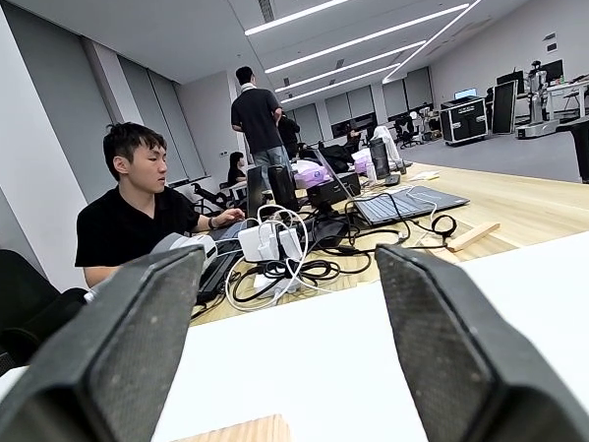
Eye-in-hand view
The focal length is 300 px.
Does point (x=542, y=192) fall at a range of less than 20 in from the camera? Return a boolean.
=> False
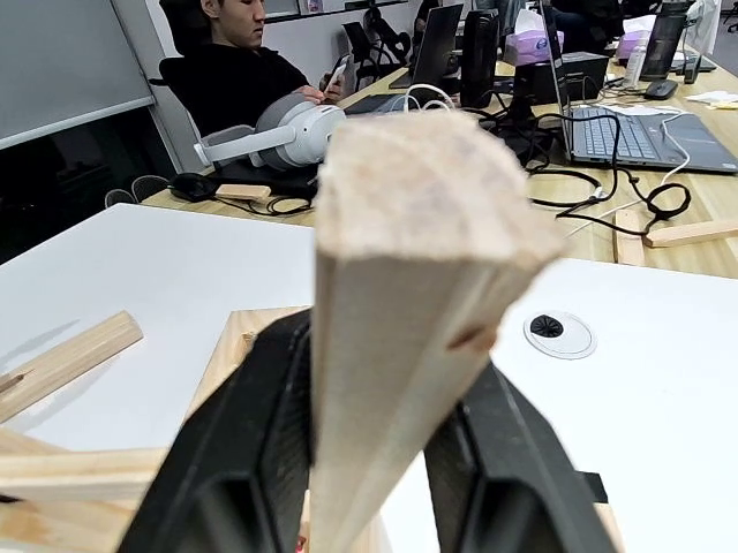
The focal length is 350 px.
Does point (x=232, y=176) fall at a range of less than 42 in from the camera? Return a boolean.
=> True
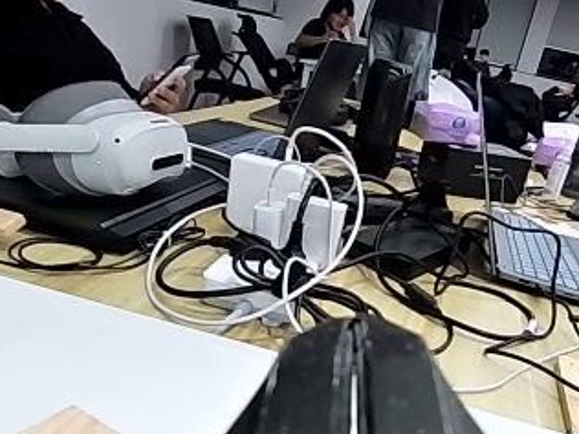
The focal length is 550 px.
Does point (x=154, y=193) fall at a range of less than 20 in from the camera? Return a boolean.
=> False
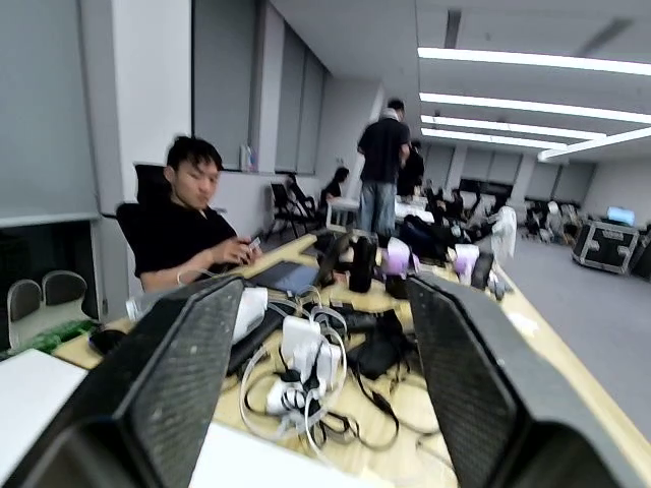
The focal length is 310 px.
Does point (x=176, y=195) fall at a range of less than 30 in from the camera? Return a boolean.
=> False
